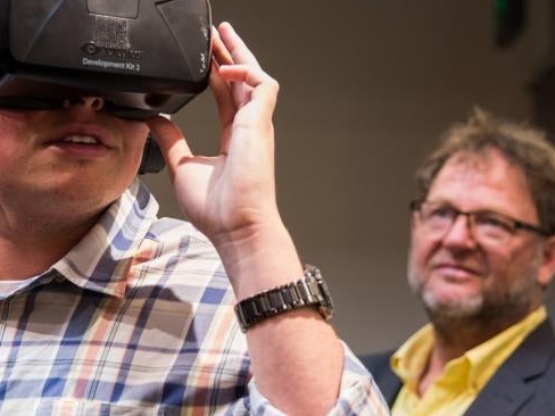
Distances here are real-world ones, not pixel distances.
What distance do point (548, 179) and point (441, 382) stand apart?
1.34 feet

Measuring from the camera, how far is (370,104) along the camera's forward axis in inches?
191

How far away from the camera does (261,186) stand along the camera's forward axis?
831 millimetres

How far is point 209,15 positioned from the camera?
0.87 metres

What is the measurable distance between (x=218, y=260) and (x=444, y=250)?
1.04m

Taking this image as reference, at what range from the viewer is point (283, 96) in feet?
15.6

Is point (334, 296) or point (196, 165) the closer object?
point (196, 165)

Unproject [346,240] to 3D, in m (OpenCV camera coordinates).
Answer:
(0.28, 0.13, 4.81)

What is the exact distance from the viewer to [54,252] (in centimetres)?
102

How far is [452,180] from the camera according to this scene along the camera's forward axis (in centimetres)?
205

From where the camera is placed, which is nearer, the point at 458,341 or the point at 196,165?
the point at 196,165

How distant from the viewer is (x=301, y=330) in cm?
80

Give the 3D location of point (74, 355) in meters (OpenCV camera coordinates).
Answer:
(-0.16, 0.12, 0.96)

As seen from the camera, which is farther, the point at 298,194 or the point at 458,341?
the point at 298,194

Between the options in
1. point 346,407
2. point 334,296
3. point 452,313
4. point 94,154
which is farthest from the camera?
point 334,296

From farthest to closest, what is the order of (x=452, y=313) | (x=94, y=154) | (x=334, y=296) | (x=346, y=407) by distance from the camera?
(x=334, y=296), (x=452, y=313), (x=94, y=154), (x=346, y=407)

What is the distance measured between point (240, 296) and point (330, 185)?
4.04m

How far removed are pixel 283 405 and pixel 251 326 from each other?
0.19 ft

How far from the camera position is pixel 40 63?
83cm

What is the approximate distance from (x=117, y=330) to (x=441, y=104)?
13.1ft

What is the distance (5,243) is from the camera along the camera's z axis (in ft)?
3.43

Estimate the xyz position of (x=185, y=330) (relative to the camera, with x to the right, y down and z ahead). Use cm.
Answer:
(-7, 10, 95)

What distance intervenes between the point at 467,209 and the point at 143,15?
122 centimetres
